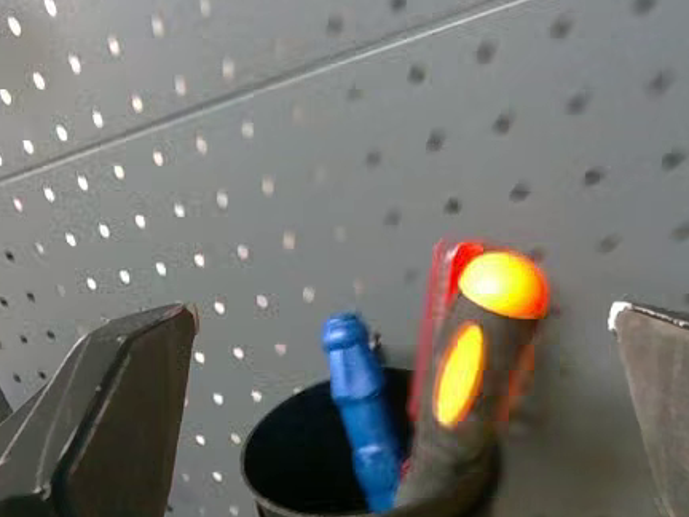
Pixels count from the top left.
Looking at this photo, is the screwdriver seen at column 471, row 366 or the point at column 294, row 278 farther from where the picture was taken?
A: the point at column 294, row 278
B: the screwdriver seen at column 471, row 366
A
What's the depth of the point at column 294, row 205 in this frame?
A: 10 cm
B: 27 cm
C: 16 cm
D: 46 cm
B
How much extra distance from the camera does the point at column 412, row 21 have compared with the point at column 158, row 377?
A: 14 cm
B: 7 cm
A
